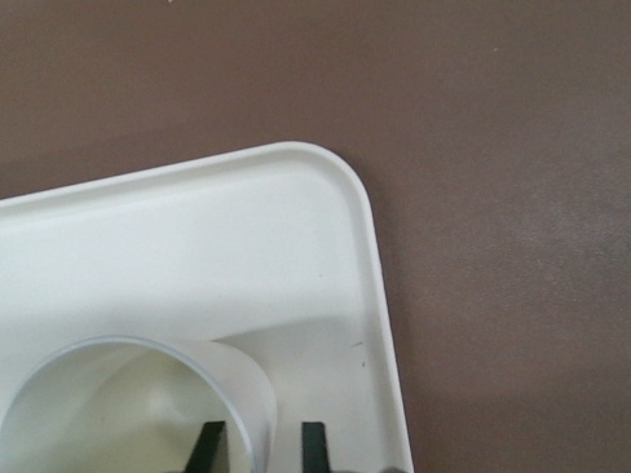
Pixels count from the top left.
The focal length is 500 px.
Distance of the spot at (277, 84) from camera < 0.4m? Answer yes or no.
Yes.

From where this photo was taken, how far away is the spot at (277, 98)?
Maybe 0.222m.

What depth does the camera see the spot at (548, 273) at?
Approximately 0.202m.

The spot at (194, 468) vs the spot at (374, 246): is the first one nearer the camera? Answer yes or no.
Yes.

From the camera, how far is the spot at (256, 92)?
Approximately 0.223m.

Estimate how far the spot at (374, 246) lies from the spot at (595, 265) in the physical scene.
approx 0.087m

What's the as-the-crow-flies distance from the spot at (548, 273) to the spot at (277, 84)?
Roughly 0.138m.

